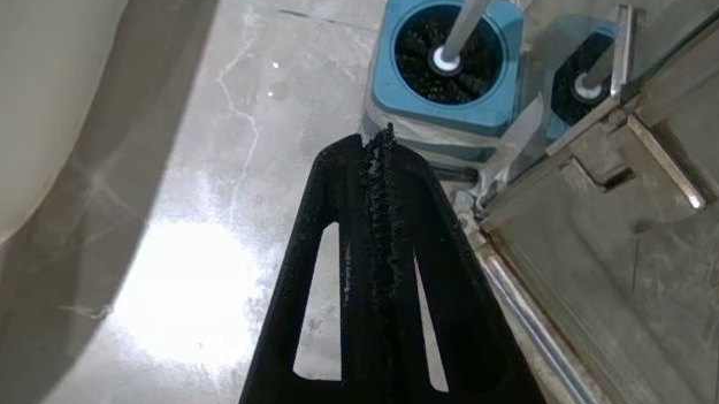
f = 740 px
I want the depth gap: how far behind the brush holder @ (445, 65) is point (113, 342)?
1: 15.4 cm 2: 9.0 cm 3: 26.3 cm 4: 5.3 cm
2
Not the pixel distance, the real one: how far is point (113, 342) from the brush holder @ (445, 65)?
1: 8.7 cm 2: 36.3 cm 3: 74.1 cm 4: 17.8 cm
2
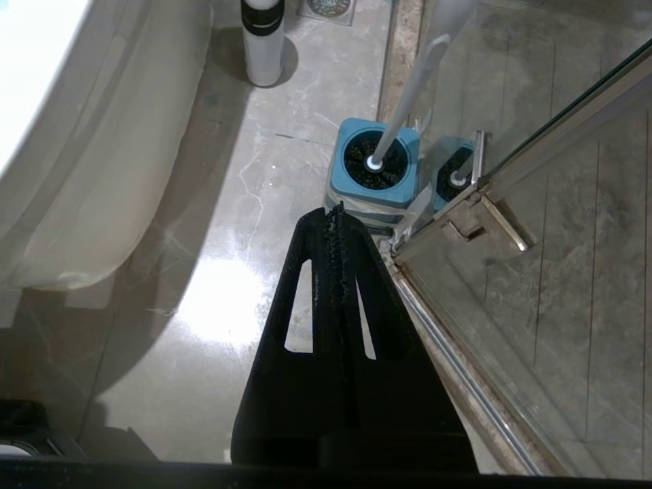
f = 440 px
Not the pixel distance, the real one: how far is point (565, 131) from the white cylinder @ (263, 41)?
1: 102.0 cm 2: 47.9 cm
2
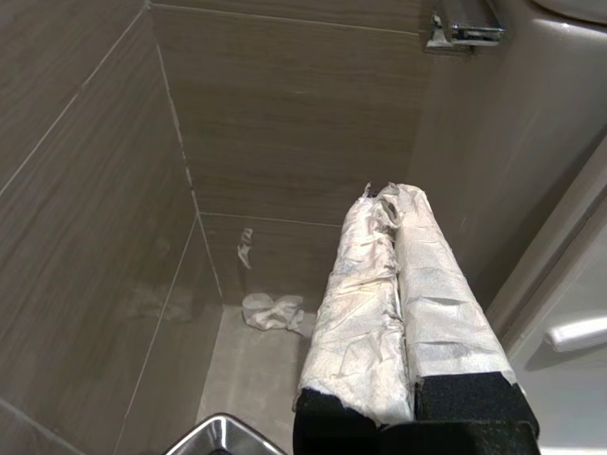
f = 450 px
Not the pixel distance, the real one: how far is the crumpled tissue @ (273, 312) from the raised toilet lid @ (592, 202)?
1: 161.6 cm 2: 74.0 cm
2
